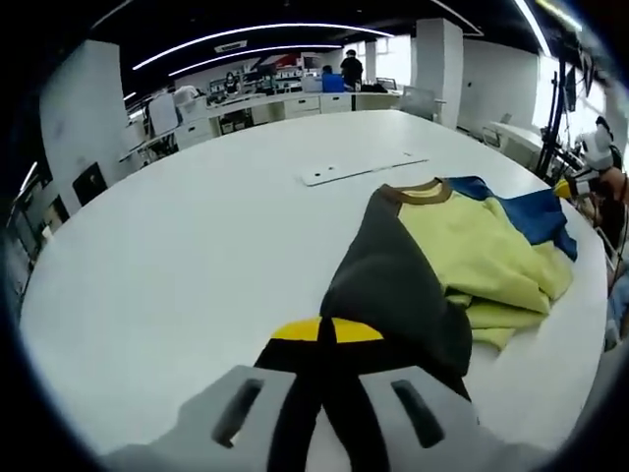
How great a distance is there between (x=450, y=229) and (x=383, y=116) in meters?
0.75

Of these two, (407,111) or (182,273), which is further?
(407,111)

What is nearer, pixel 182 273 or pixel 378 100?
pixel 182 273

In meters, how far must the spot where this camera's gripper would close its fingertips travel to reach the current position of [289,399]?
0.08

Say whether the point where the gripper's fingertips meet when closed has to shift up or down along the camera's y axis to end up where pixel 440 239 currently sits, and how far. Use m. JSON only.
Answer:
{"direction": "up", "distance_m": 0.040}

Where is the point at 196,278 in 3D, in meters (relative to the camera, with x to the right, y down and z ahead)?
(-0.148, 0.055, 0.203)

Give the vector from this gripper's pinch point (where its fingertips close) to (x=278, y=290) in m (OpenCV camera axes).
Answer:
(-0.042, 0.008, 0.069)

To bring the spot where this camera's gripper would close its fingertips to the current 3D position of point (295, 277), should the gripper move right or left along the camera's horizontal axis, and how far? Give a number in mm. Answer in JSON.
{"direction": "left", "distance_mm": 26}

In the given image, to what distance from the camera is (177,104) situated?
1.35 m

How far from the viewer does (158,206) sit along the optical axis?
336mm

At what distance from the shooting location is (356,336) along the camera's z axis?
0.09m

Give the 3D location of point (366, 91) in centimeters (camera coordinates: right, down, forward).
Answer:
(53.4, -176.1, 216.7)

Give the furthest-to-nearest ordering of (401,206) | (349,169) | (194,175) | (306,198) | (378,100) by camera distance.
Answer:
(378,100)
(194,175)
(349,169)
(306,198)
(401,206)

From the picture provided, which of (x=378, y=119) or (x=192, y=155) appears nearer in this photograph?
(x=192, y=155)

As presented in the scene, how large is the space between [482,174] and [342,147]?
13.82 inches

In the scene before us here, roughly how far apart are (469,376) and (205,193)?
1.526ft

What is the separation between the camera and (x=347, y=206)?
0.950 feet

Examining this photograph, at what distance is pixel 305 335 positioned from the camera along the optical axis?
0.09 m

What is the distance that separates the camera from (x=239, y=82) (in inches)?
163.94

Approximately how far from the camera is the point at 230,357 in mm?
141

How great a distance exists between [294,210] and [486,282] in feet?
0.81

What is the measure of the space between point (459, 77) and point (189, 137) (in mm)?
4905

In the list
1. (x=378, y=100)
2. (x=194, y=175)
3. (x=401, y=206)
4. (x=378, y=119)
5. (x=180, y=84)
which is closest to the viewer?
(x=401, y=206)

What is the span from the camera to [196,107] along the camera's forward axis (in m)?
1.44

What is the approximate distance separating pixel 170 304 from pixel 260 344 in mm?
123

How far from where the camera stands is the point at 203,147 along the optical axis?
0.60 meters

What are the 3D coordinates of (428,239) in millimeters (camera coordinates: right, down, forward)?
(123, 10, 223)
